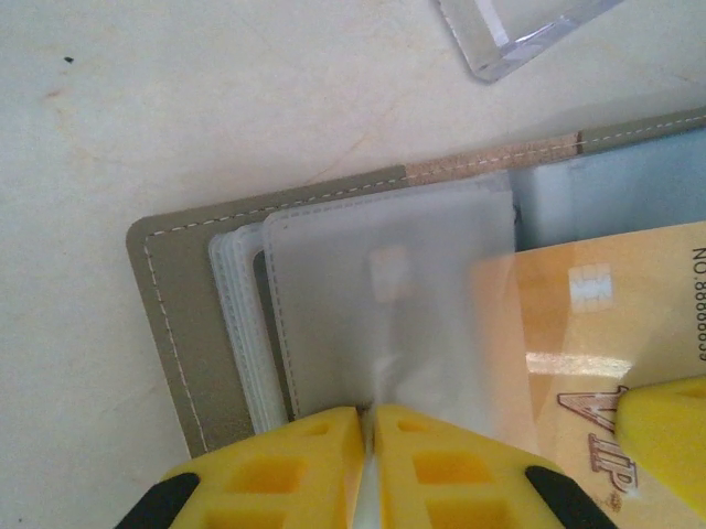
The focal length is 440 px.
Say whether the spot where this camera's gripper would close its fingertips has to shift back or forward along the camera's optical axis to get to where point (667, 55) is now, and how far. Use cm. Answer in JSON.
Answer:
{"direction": "forward", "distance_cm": 1.9}

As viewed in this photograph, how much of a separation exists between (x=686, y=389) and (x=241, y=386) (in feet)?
0.316

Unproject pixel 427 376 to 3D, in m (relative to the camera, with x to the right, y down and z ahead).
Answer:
(0.016, 0.025, 0.095)

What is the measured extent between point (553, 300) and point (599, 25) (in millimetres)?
69

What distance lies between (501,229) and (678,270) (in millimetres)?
39

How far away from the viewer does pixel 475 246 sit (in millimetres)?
91

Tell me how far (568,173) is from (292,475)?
0.084m

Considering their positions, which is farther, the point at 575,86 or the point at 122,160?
the point at 575,86

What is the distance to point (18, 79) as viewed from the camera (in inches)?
3.03

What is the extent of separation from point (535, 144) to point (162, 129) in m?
0.084

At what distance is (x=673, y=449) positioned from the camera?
89 millimetres

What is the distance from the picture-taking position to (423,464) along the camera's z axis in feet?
0.227

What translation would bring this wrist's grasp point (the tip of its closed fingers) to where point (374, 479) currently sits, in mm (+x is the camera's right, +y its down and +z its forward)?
(3, 13, 2)

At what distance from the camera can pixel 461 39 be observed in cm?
9.7

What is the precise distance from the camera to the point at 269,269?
3.14 inches

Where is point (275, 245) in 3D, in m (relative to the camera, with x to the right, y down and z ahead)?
(-0.014, -0.003, 0.079)

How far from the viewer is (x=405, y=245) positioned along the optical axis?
0.285ft

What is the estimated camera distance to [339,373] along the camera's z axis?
8.8cm

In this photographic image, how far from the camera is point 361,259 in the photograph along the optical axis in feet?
0.279

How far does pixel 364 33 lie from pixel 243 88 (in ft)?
0.093

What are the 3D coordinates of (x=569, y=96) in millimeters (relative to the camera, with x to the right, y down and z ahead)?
(54, -41, 106)

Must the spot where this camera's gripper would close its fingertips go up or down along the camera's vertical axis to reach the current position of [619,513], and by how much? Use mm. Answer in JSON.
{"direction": "down", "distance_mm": 26}

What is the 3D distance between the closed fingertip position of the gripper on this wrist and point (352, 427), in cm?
1.1

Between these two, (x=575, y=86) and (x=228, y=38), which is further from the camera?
(x=575, y=86)
